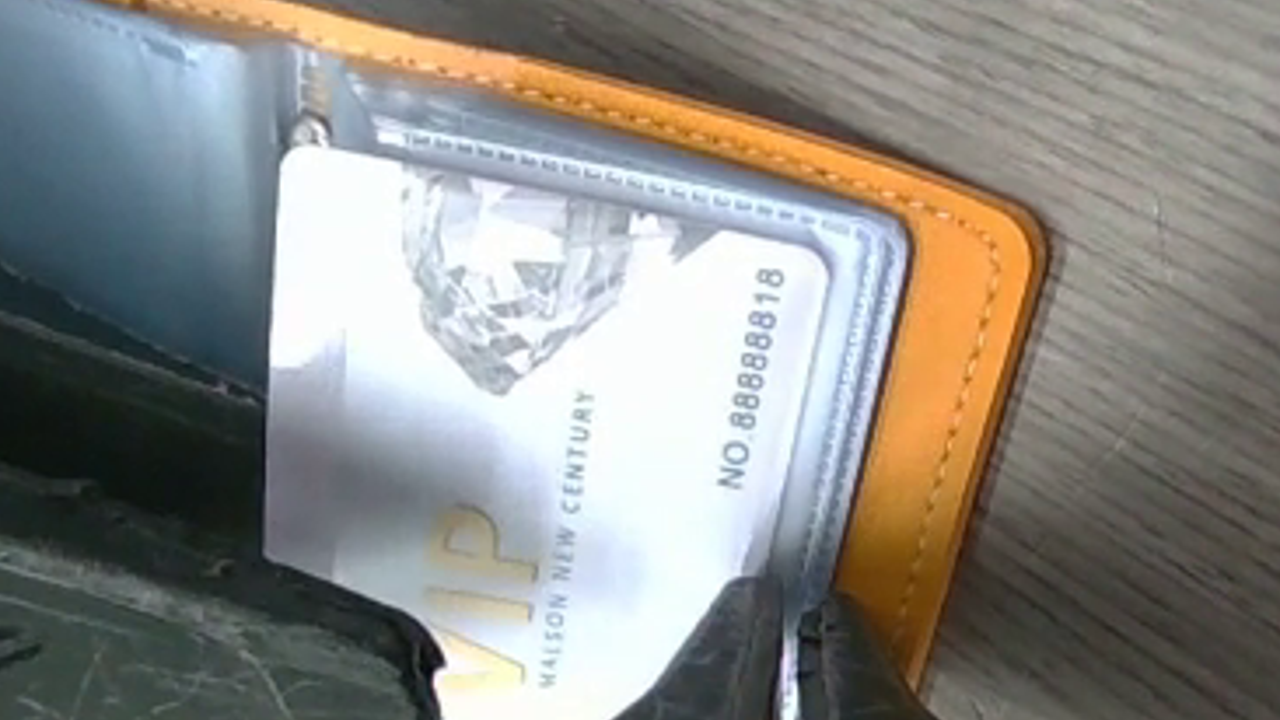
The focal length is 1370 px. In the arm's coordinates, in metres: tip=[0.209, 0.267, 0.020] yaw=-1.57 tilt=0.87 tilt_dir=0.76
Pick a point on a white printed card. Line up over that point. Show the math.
White printed card: at (564, 417)
Spot straight below the gripper: (792, 612)
Gap right in the image ≈ -0.019 m
Gap up in the image ≈ 0.021 m
Image right, in the arm's axes = (cos(yaw), sin(yaw)) = (cos(-1.57), sin(-1.57)) = (0.001, -1.000)
Image up, in the arm's axes = (-sin(yaw), cos(yaw)) = (1.000, 0.001)
Move = gap right * image right + gap up * image up = -0.019 * (0.001, -1.000) + 0.021 * (1.000, 0.001) = (0.021, 0.019) m
Goal = tip + move = (0.209, 0.267) + (0.021, 0.019) = (0.230, 0.286) m
Length of the move = sqrt(0.021^2 + 0.019^2) = 0.028 m
Lined up to begin with (within 0.02 m)? 0.028 >= 0.02, so no
